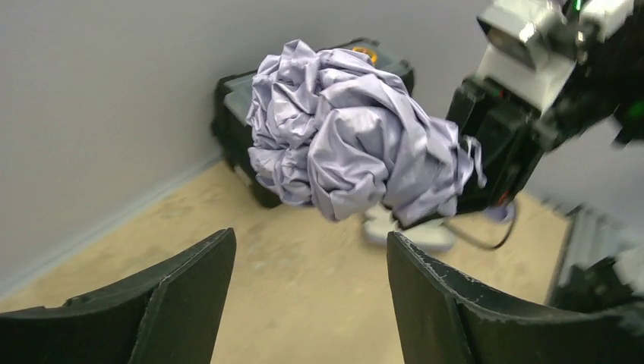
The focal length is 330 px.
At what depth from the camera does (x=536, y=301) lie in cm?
62.0

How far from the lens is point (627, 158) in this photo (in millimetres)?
696

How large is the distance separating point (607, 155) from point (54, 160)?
103.8 cm

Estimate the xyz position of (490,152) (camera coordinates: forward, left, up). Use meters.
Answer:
(0.228, -0.115, 0.022)

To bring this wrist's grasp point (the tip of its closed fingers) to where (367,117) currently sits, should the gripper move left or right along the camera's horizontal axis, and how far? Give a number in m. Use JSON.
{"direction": "right", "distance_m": 0.031}

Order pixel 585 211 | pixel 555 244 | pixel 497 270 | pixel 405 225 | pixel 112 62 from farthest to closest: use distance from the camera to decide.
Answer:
pixel 585 211 → pixel 555 244 → pixel 497 270 → pixel 112 62 → pixel 405 225

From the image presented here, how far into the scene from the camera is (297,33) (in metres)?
0.718

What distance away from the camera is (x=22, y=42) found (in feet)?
1.195

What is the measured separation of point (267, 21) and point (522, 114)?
550 mm

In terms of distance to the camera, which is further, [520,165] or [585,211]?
[585,211]

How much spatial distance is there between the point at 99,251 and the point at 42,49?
34.8 cm

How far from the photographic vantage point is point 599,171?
74.5cm

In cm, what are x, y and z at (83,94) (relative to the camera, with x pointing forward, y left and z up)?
(44.1, 33.0, 12.1)

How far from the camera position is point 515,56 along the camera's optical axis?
20.8 centimetres

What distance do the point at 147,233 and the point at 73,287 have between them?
0.136 metres

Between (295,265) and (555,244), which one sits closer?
(295,265)

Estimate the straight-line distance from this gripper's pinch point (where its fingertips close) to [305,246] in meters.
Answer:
0.496

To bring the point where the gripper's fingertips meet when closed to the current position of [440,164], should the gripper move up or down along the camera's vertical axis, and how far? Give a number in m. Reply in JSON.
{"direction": "up", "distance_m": 0.036}

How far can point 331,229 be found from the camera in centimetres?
66.7

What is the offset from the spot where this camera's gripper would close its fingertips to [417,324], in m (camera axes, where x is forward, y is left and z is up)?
(-0.048, -0.035, -0.019)

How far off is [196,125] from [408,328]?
24.17 inches

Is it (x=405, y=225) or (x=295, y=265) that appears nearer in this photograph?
(x=405, y=225)

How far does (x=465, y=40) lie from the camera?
762 millimetres

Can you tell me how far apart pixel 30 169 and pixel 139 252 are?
0.703 feet

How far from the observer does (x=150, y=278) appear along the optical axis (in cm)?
8.9

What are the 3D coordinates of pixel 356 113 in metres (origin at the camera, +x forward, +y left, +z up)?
(0.187, -0.017, 0.040)

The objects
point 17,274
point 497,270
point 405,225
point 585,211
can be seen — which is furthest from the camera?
point 585,211
